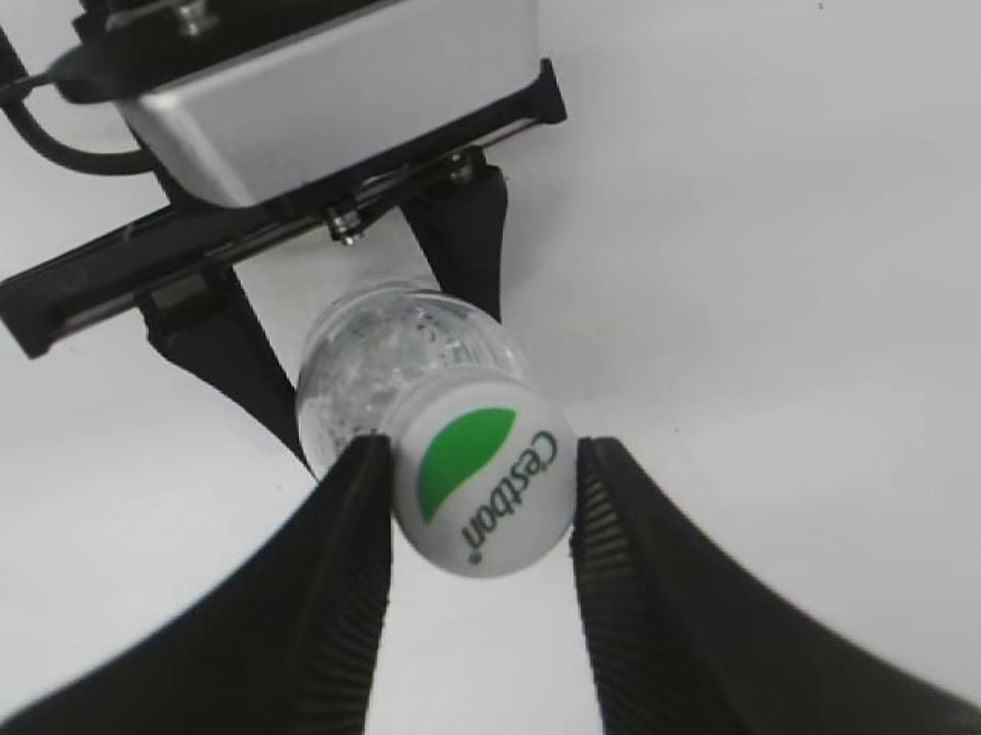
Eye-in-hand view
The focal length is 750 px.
Operator: Compute the displacement from the fingertips to the white cap at (483, 492) in the end-effector frame. Report lengths in centimetres. A rough figure will do.
Robot: 0 left, 1 up, 1 back
